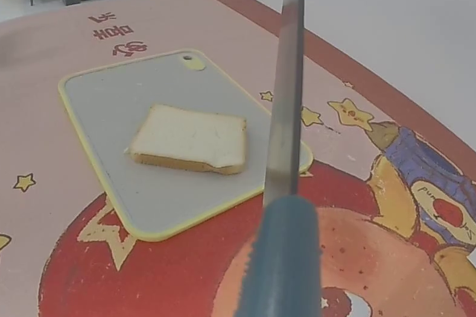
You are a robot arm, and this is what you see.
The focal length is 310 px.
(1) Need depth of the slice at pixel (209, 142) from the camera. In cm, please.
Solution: 29.4 centimeters
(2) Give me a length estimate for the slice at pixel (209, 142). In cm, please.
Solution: 10.5 centimeters
